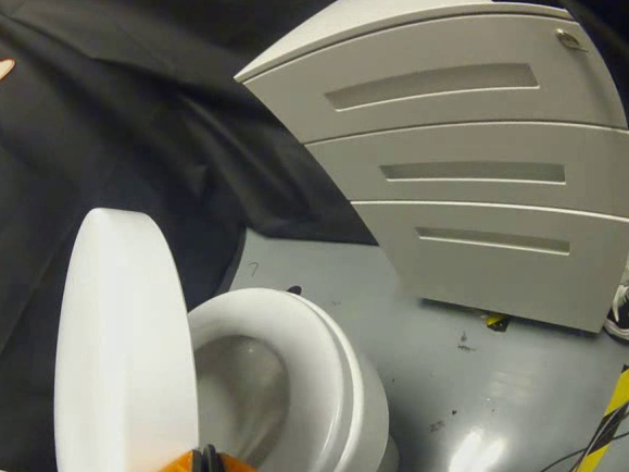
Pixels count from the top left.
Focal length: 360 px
### camera to the floor @ (486, 423) distance pls
a: 224 mm b: 472 mm
b

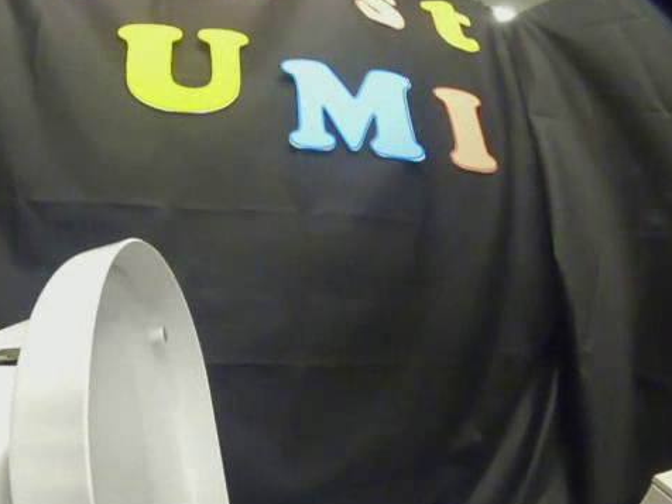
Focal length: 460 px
### camera to the surface at (157, 119) distance pls
a: 3606 mm b: 504 mm c: 971 mm d: 1871 mm
c

